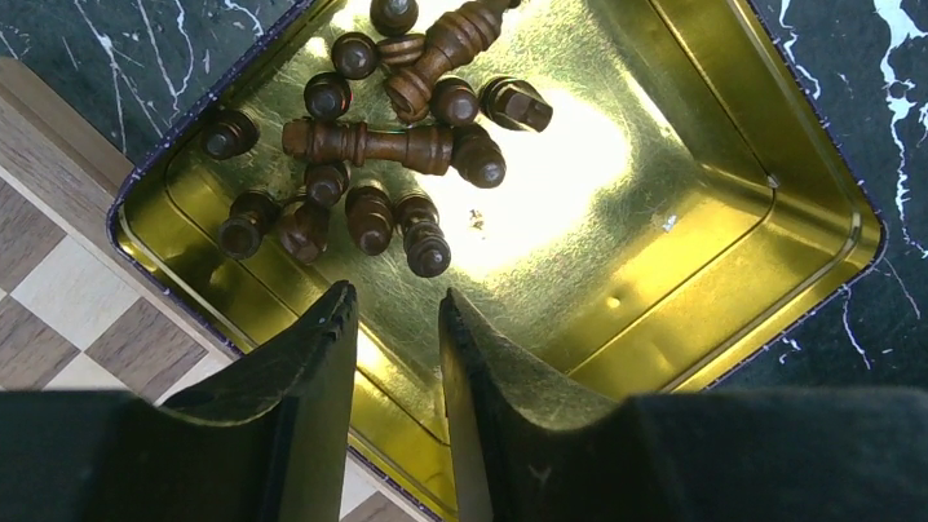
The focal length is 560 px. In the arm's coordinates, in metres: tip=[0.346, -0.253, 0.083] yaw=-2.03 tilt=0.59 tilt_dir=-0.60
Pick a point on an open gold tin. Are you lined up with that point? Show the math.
Open gold tin: pixel (694, 173)
Going straight down, the gripper lands at: (384, 234)
Gap right in the image ~ 0.116 m
Gap up in the image ~ 0.020 m
Image right, in the arm's axes = (cos(yaw), sin(yaw)) = (cos(-2.03), sin(-2.03)) = (-0.443, -0.896)
Image up, in the arm's axes = (-sin(yaw), cos(yaw)) = (0.896, -0.443)
Move = gap right * image right + gap up * image up = 0.116 * (-0.443, -0.896) + 0.020 * (0.896, -0.443) = (-0.033, -0.113) m
New position = tip + move = (0.346, -0.253) + (-0.033, -0.113) = (0.313, -0.366) m
Length of the move = sqrt((-0.033)**2 + (-0.113)**2) = 0.118 m
Lined up (within 0.02 m)? 0.118 >= 0.02, so no
